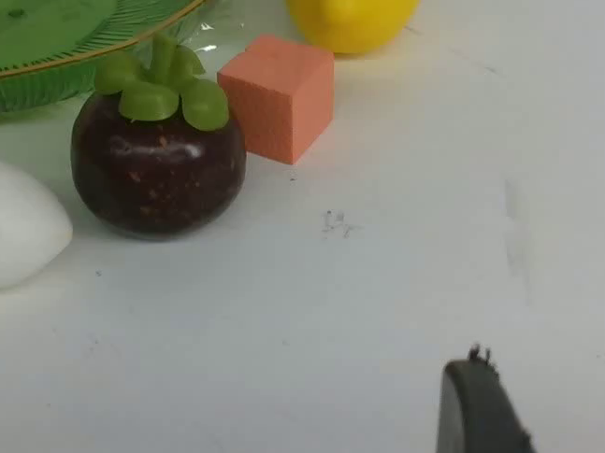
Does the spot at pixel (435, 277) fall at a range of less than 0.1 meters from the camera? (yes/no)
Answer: No.
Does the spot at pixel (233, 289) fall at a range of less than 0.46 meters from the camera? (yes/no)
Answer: Yes.
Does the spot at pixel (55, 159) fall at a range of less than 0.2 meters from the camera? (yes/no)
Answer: No.
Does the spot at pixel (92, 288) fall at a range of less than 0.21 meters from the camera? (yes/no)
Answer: No.
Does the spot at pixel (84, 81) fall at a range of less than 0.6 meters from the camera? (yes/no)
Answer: Yes.
